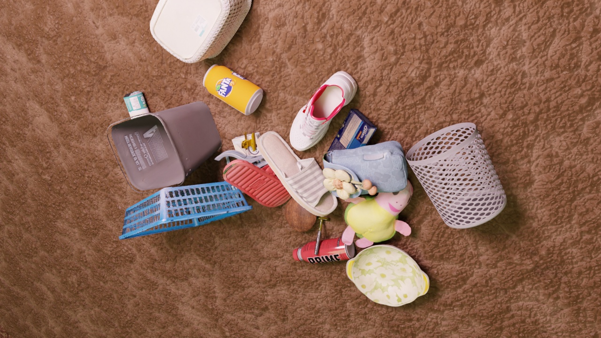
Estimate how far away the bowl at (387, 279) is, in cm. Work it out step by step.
Edges: (363, 249), (410, 302)
Actual span parallel to the image plane ≈ 19.0 cm
Span in pixels = √((410 − 363)² + (302 − 249)²) = 71 px
Focal length ≈ 430 px
Depth = focal length × actual span ÷ span in pixels = 430 × 19.0 ÷ 71 = 115.1 cm
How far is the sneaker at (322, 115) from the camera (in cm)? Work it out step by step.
Edges: (349, 74), (293, 147)
Actual span parallel to the image plane ≈ 22.2 cm
Span in pixels = √((349 − 293)² + (147 − 74)²) = 92 px
Depth = focal length × actual span ÷ span in pixels = 430 × 22.2 ÷ 92 = 103.8 cm
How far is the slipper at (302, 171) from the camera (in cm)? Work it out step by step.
Edges: (269, 131), (329, 214)
Actual span parallel to the image plane ≈ 26.5 cm
Span in pixels = √((329 − 269)² + (214 − 131)²) = 102 px
Depth = focal length × actual span ÷ span in pixels = 430 × 26.5 ÷ 102 = 111.7 cm
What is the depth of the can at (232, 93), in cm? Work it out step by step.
Edges: (206, 72), (259, 105)
Actual span parallel to the image plane ≈ 16.0 cm
Span in pixels = √((259 − 206)² + (105 − 72)²) = 62 px
Depth = focal length × actual span ÷ span in pixels = 430 × 16.0 ÷ 62 = 111.0 cm
